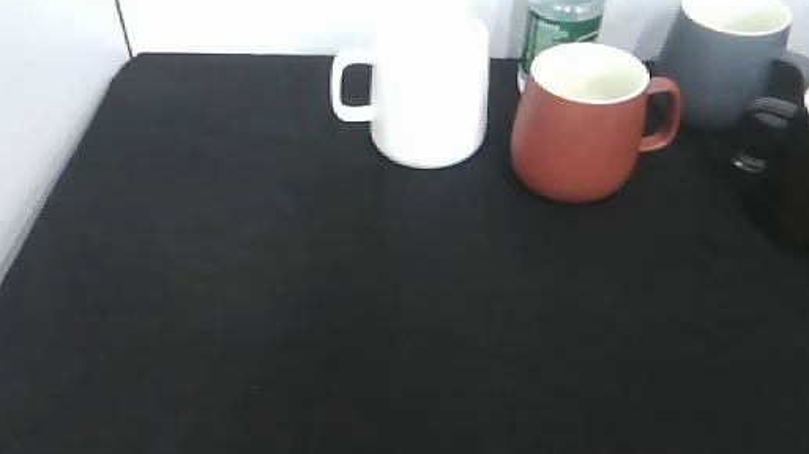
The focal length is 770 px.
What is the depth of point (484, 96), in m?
0.57
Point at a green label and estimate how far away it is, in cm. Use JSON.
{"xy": [543, 32], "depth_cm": 58.4}
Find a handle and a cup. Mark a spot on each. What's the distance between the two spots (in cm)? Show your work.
Handle: pixel (357, 55), depth ≈ 55.4 cm
Cup: pixel (577, 145), depth ≈ 51.1 cm
Gap across the image ≈ 16.4 cm
Depth gap = 55.4 − 51.1 = 4.3 cm
Straight-line distance = √(gap across the image² + depth gap²) = √(16.4² + 4.3²) = 17.0 cm
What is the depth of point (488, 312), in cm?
47.0
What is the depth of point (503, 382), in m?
0.43
